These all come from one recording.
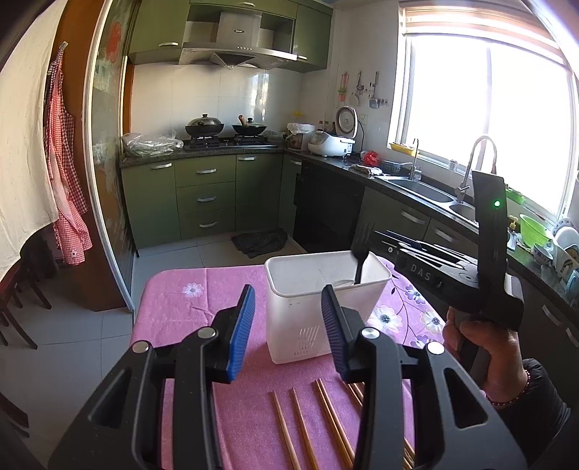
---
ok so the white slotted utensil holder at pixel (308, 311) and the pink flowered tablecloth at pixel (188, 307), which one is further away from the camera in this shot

the pink flowered tablecloth

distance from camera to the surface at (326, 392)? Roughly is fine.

roughly 0.25 meters

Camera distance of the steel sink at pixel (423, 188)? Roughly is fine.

roughly 1.17 meters

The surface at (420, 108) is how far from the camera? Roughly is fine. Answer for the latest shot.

roughly 1.25 meters

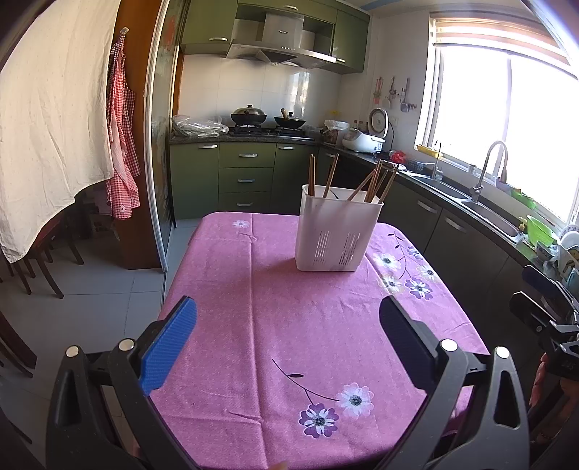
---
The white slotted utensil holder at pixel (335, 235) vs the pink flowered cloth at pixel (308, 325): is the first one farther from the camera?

yes

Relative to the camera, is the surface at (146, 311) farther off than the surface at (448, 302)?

yes

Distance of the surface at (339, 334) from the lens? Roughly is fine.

roughly 0.32 meters

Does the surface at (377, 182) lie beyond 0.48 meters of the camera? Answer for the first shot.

yes

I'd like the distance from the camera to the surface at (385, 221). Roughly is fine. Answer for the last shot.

roughly 1.25 meters

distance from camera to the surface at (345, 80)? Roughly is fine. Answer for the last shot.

roughly 2.02 meters

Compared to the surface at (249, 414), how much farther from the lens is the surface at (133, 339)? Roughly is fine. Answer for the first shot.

roughly 0.06 meters

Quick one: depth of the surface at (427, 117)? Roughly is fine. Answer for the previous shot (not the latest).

roughly 1.24 meters

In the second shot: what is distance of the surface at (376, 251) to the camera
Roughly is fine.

roughly 0.53 meters

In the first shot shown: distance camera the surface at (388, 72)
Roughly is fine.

roughly 1.25 meters

